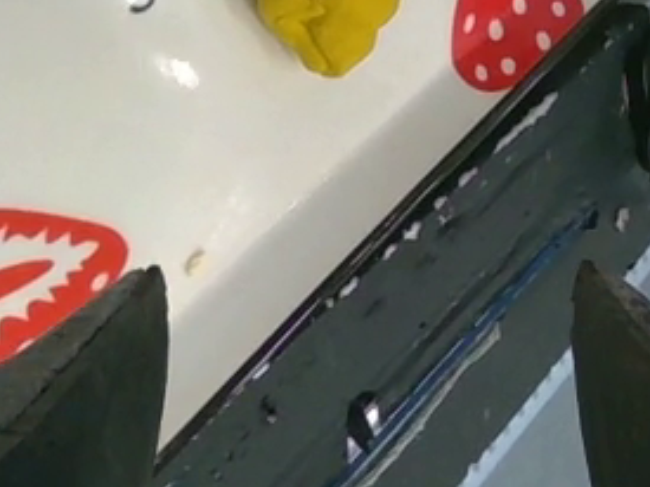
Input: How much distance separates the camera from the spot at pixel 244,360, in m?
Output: The depth is 0.303 metres.
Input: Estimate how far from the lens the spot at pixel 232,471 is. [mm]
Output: It's about 311 millimetres away.
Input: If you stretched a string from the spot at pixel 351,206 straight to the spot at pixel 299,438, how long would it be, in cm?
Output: About 7.5 centimetres apart.
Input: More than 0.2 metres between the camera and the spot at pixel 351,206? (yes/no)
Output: Yes.
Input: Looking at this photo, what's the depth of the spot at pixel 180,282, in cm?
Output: About 27.6 centimetres.
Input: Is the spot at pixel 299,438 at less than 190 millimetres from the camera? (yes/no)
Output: No.
